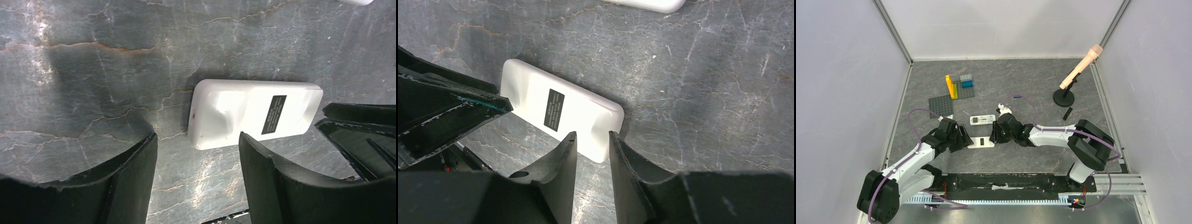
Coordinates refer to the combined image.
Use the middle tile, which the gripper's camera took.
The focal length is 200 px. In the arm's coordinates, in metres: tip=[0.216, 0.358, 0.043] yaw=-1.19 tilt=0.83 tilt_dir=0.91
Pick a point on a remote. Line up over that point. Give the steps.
Remote: at (561, 109)
Going straight down, the gripper lands at: (602, 130)
Gap right in the image: about -0.039 m
Gap up in the image: about 0.015 m
Image right, in the arm's axes = (cos(yaw), sin(yaw)) = (cos(-1.19), sin(-1.19)) = (0.372, -0.928)
Image up, in the arm's axes = (-sin(yaw), cos(yaw)) = (0.928, 0.372)
Move = gap right * image right + gap up * image up = -0.039 * (0.372, -0.928) + 0.015 * (0.928, 0.372) = (-0.001, 0.042) m
Goal = tip + move = (0.216, 0.358) + (-0.001, 0.042) = (0.215, 0.400) m
Distance to move = sqrt((-0.001)^2 + 0.042^2) = 0.042 m
Lined up before the move (within 0.02 m)? 0.042 >= 0.02, so no
